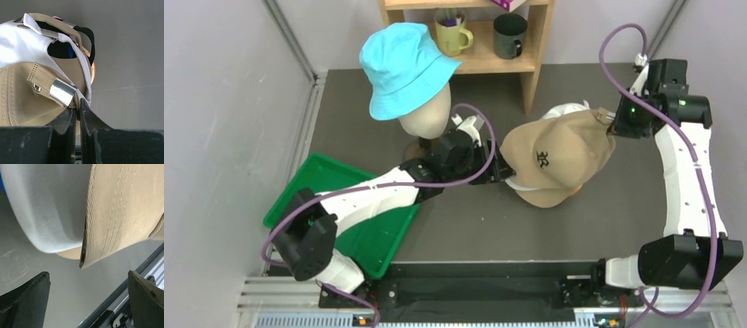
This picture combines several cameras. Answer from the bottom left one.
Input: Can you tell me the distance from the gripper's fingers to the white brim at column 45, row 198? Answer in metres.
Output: The white brim at column 45, row 198 is 0.076 metres away.
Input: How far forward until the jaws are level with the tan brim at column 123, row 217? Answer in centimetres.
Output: About 2.2 centimetres along the axis.
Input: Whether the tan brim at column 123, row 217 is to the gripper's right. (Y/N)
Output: Y
